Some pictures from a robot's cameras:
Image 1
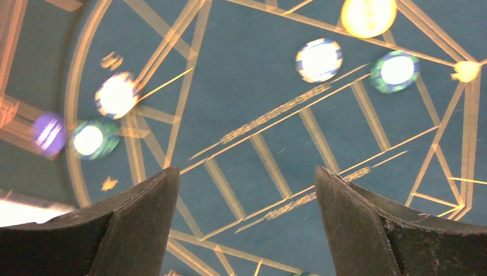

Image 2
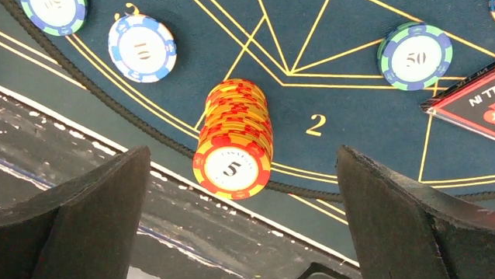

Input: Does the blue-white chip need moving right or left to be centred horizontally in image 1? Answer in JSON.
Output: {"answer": "left"}
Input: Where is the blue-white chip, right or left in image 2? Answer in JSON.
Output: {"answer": "left"}
